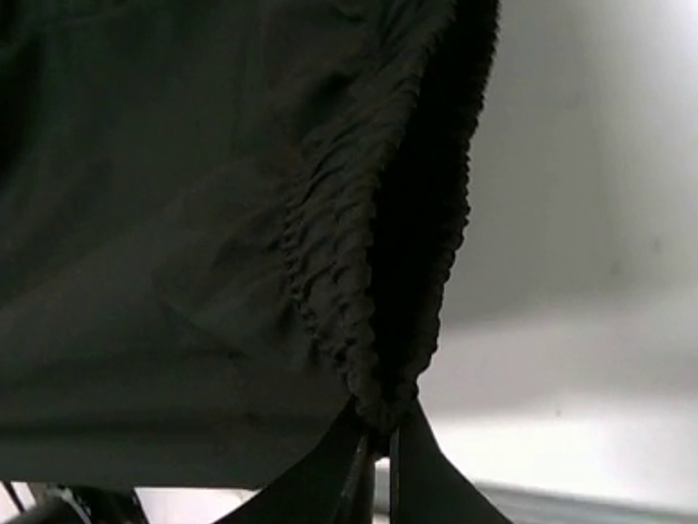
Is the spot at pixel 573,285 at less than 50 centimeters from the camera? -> yes
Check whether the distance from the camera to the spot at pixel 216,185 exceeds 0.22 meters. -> yes
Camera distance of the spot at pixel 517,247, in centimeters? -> 25.8
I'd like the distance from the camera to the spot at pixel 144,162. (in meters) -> 0.348
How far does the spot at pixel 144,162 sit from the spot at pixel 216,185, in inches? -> 2.2
